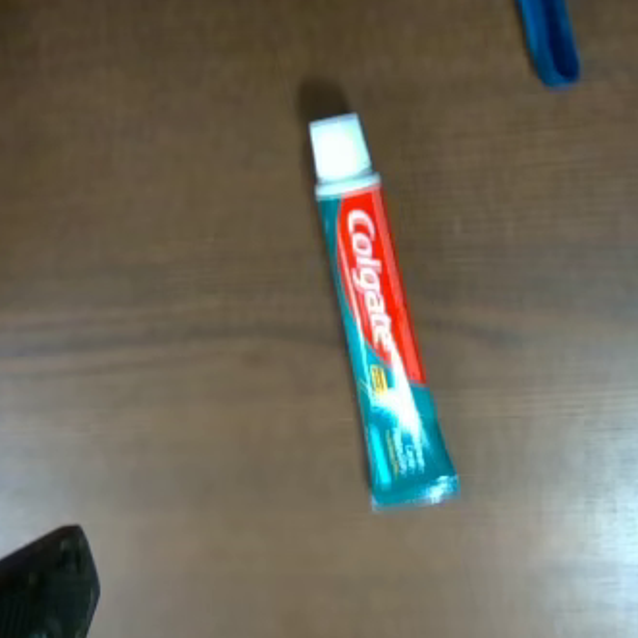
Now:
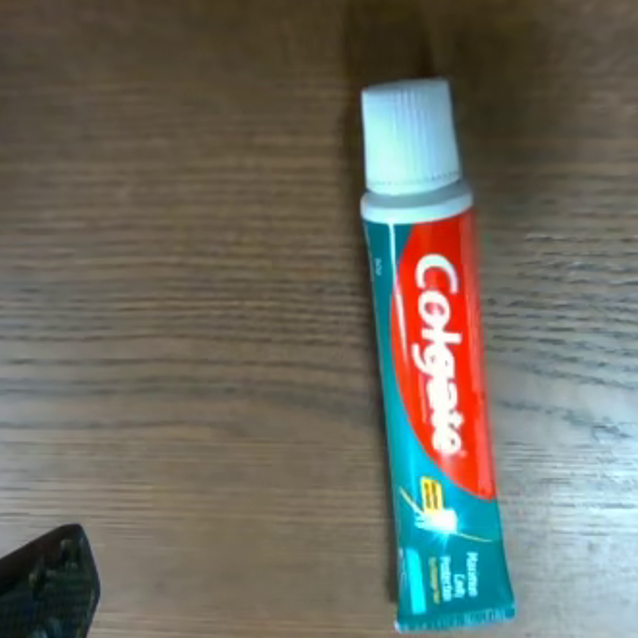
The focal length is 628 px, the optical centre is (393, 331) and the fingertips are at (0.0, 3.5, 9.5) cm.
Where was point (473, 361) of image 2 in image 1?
[393, 280]
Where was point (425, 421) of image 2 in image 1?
[366, 323]
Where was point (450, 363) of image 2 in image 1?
[376, 280]
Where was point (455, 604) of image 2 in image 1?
[412, 475]
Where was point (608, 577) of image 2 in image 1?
[531, 452]
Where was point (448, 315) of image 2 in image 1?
[370, 248]
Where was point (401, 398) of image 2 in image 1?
[350, 308]
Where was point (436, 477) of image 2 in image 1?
[379, 363]
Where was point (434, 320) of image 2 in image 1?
[363, 253]
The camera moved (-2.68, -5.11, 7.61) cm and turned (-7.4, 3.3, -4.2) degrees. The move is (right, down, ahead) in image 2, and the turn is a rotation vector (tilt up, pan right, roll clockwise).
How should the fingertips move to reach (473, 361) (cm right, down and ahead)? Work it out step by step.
In image 1: (393, 280)
Lens distortion: small
With the camera's turn undone = (393, 280) rotated by (7.4, -3.3, 4.2) degrees = (363, 196)
Shift in y = 196 - 361 = -165 px
Pixels from centre = 196 - 331 = -135 px
Depth = (focal length × move down - pixels from centre × move ahead) / shift = (628 × (-5.11) - (-135) × 7.61) / (-165) = (-3209.08 - (-1027.35)) / (-165) = -2181.73 / (-165) = 13.2 cm
Right of the camera = (x - centre x) × depth / focal length = (473 - 393) × 13.2 / 628 = 1.7 cm
Down from the camera = (y - centre y) × depth / focal length = (361 - 331) × 13.2 / 628 = 0.6 cm
From the fingertips = (right, down, depth) - fingertips = (1.7, 0.6, 13.2) - (0.0, 3.5, 9.5) = (1.7, -2.9, 3.7) cm
Between the fingers? no
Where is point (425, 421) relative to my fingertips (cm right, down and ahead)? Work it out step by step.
In image 1: (366, 323)
Lens distortion: small
With the camera's turn undone = (366, 323) rotated by (7.4, -3.3, 4.2) degrees = (333, 238)
Shift in y = 238 - 421 = -183 px
Pixels from centre = 238 - 331 = -93 px
Depth = (focal length × move down - pixels from centre × move ahead) / shift = (628 × (-5.11) - (-93) × 7.61) / (-183) = (-3209.08 - (-707.73)) / (-183) = -2501.35 / (-183) = 13.7 cm
Right of the camera = (x - centre x) × depth / focal length = (425 - 393) × 13.7 / 628 = 0.7 cm
Down from the camera = (y - centre y) × depth / focal length = (421 - 331) × 13.7 / 628 = 2.0 cm
From the fingertips = (right, down, depth) - fingertips = (0.7, 2.0, 13.7) - (0.0, 3.5, 9.5) = (0.7, -1.5, 4.2) cm
Between the fingers? no
